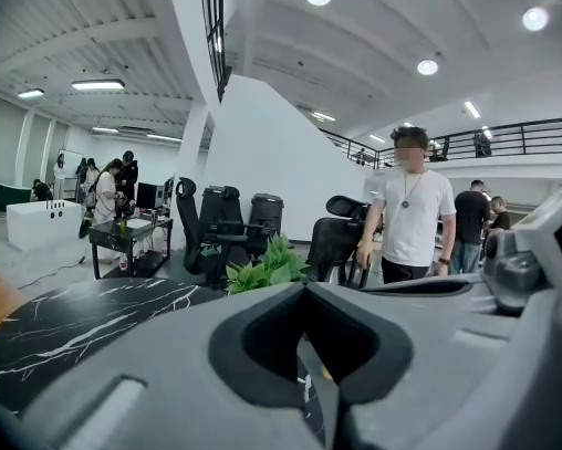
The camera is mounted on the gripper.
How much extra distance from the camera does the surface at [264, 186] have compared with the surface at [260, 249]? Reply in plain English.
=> The surface at [264, 186] sits deeper in the scene than the surface at [260, 249], by 1.65 metres.
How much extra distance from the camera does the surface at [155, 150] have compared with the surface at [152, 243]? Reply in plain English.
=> The surface at [155, 150] sits deeper in the scene than the surface at [152, 243], by 1.98 metres.
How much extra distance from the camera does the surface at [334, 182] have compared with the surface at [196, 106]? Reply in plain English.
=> The surface at [334, 182] sits deeper in the scene than the surface at [196, 106], by 1.86 metres.
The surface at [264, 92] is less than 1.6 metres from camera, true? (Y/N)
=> N
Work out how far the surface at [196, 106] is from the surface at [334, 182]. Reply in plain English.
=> Between the surface at [196, 106] and the surface at [334, 182], the distance is 3.58 metres.
